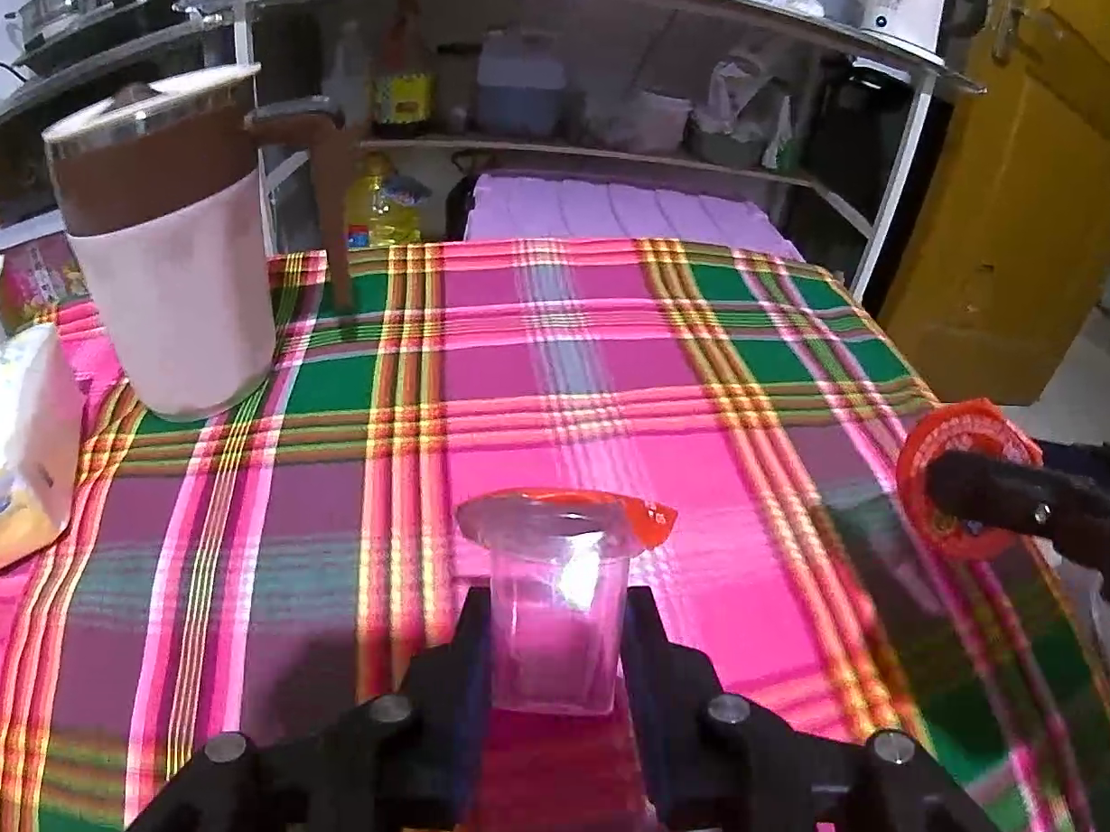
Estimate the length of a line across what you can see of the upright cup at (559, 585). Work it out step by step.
True span ~ 4.8 cm
Opposite edges: (550, 715), (567, 491)
Span in the image = sqrt((567 - 550)**2 + (715 - 491)**2) = 225 px
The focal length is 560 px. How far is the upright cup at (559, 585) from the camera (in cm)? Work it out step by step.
Depth = focal length * true span / span in the image = 560 * 4.8 / 225 = 11.9 cm
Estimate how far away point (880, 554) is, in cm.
18.7
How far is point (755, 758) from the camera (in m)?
0.066
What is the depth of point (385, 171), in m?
0.979
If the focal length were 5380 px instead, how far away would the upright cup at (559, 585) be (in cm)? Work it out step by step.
Depth = focal length * true span / span in the image = 5380 * 4.8 / 225 = 114.8 cm
